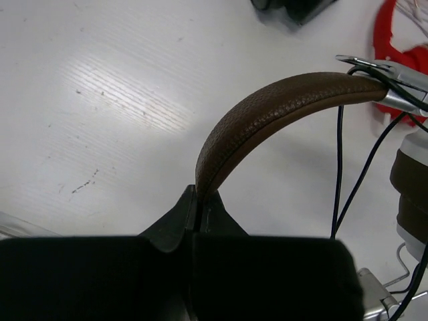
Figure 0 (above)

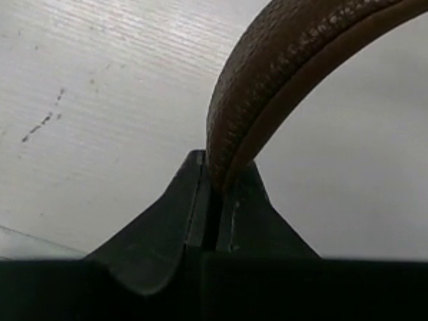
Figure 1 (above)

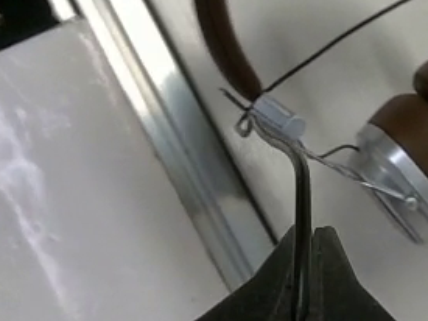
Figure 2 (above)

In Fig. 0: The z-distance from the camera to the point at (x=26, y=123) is 0.29 m.
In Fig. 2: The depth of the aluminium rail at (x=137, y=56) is 0.41 m.
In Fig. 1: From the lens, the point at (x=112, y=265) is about 0.08 m away.
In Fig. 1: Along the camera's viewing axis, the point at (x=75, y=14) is 0.33 m out.
